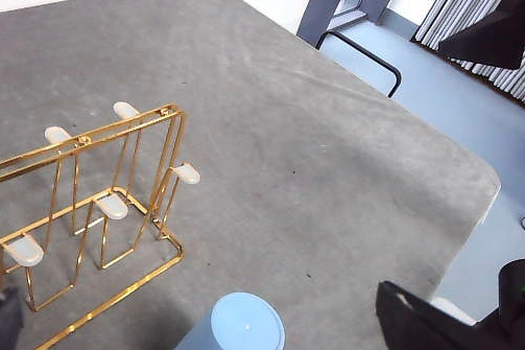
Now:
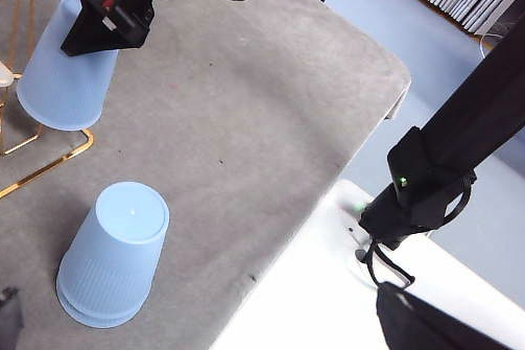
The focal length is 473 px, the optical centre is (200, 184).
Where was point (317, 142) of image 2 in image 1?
[408, 255]
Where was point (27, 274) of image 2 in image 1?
out of view
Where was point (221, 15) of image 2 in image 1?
[302, 122]
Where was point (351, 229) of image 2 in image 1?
out of view
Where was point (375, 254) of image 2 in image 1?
out of view
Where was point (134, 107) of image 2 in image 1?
[221, 217]
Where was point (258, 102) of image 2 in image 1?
[343, 211]
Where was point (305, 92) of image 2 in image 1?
[390, 200]
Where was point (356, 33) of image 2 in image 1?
[438, 137]
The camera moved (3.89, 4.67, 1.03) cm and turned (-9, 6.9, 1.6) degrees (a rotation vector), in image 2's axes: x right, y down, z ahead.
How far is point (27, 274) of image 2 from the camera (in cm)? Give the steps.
Match in image 1: out of view, so can't triangulate
Estimated depth ≈ 44.2 cm
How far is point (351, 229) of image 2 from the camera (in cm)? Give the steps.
Match in image 1: out of view, so can't triangulate
Estimated depth ≈ 62.8 cm
